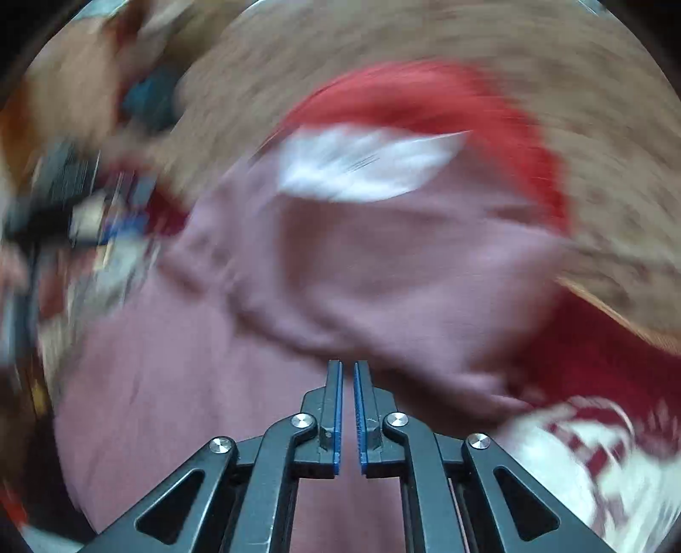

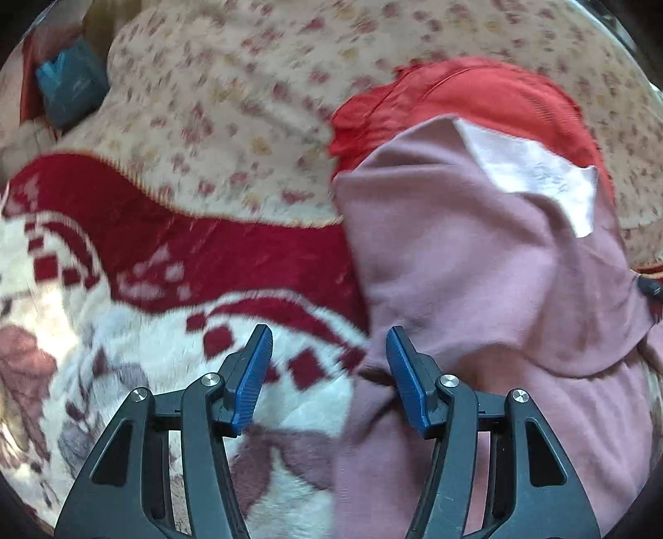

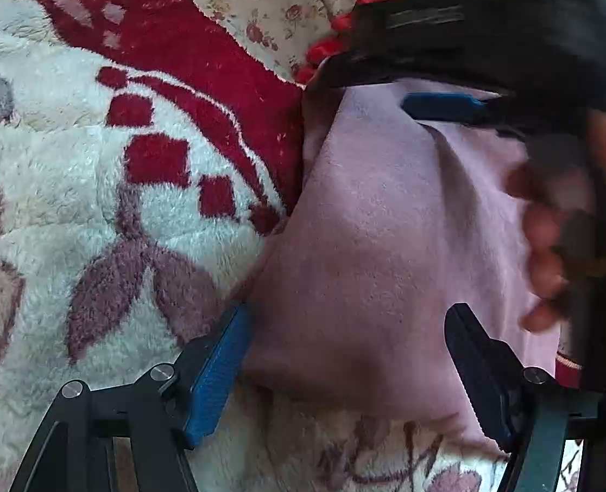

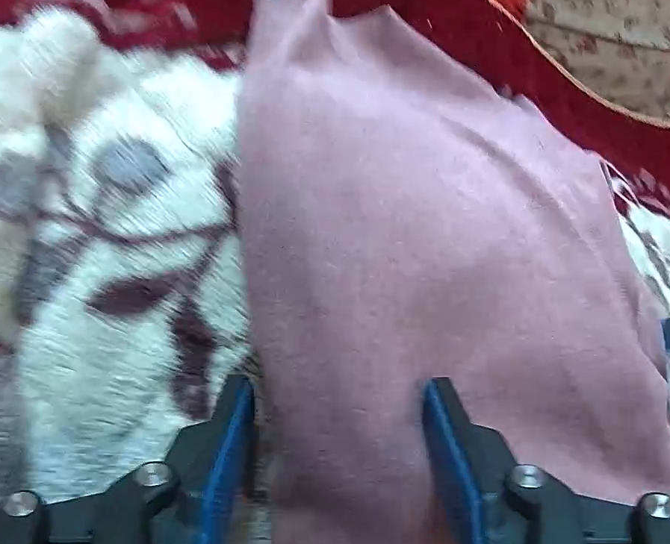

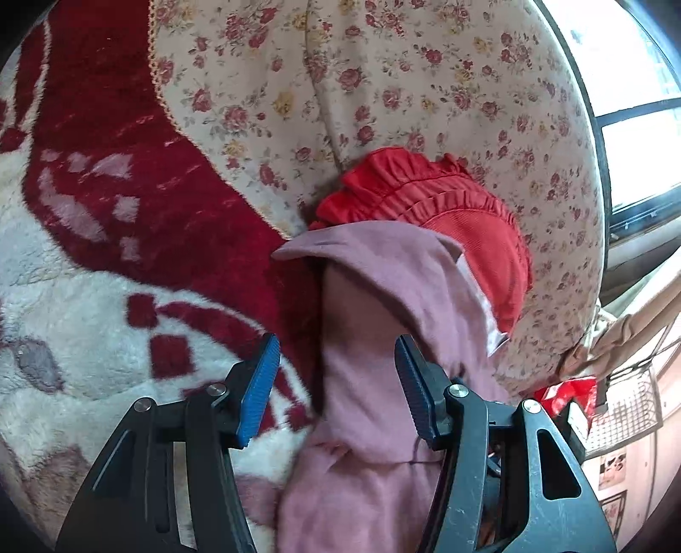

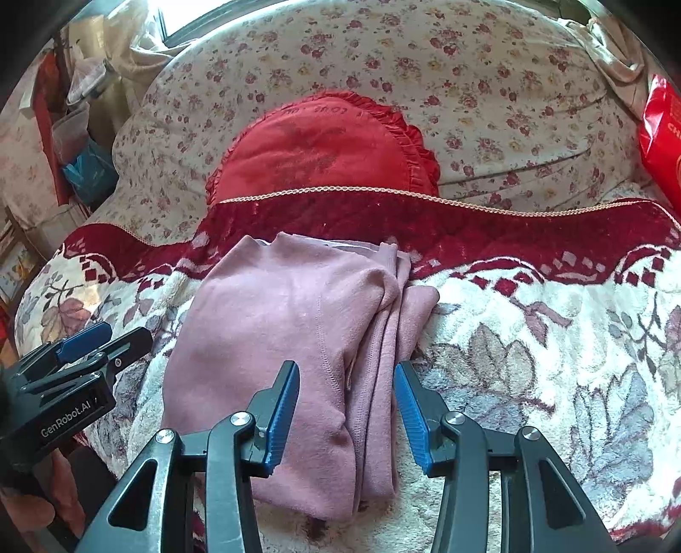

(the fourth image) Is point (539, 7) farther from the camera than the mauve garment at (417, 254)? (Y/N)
Y

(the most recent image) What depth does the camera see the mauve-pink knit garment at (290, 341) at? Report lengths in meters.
0.185m

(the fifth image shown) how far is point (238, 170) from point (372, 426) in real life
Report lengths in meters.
0.239m

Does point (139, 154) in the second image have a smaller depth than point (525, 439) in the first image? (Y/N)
N

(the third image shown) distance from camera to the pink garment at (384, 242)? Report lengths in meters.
0.144m

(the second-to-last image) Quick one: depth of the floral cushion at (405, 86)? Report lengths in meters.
0.246m

